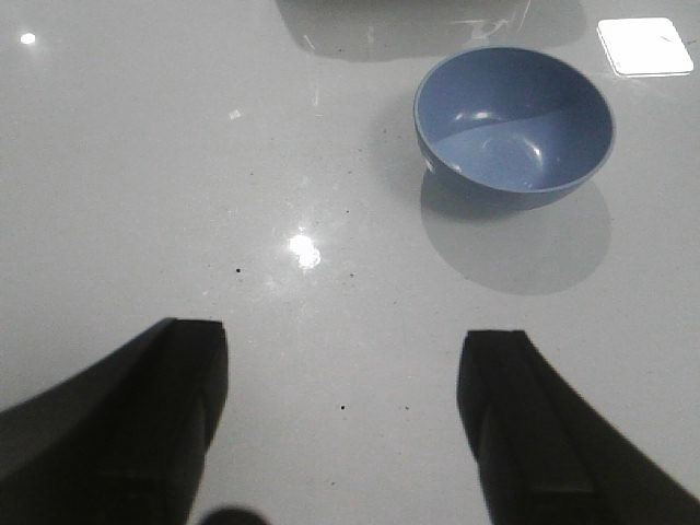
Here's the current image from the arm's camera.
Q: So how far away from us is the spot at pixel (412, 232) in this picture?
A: The spot at pixel (412, 232) is at a depth of 38.2 centimetres.
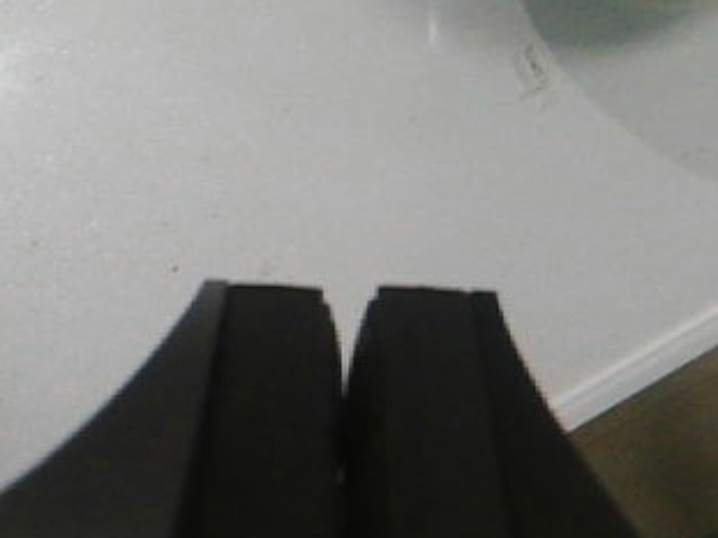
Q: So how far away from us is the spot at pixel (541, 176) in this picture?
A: The spot at pixel (541, 176) is at a depth of 35.3 centimetres.
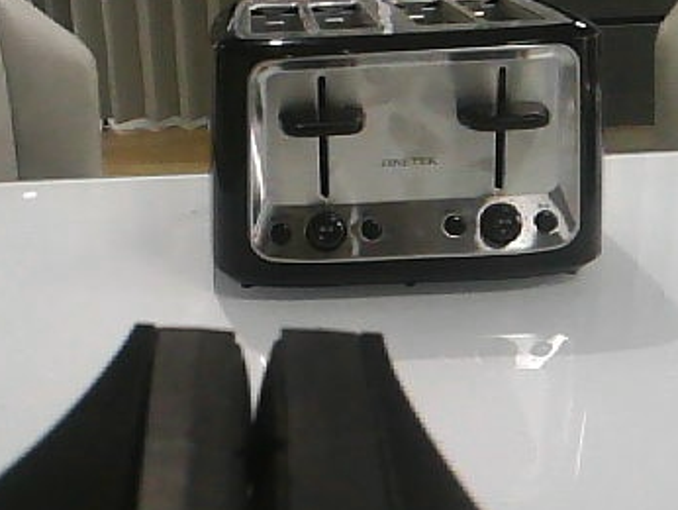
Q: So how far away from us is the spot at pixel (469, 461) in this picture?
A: The spot at pixel (469, 461) is at a depth of 47.5 centimetres.
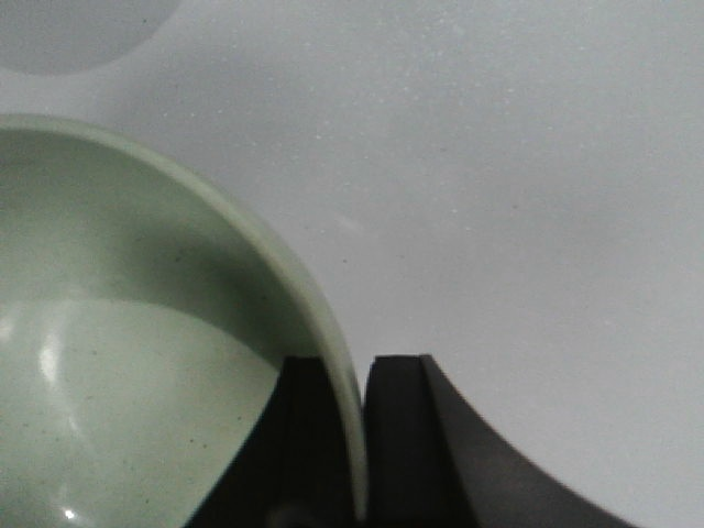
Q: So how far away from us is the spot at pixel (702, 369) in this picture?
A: The spot at pixel (702, 369) is at a depth of 18.3 centimetres.
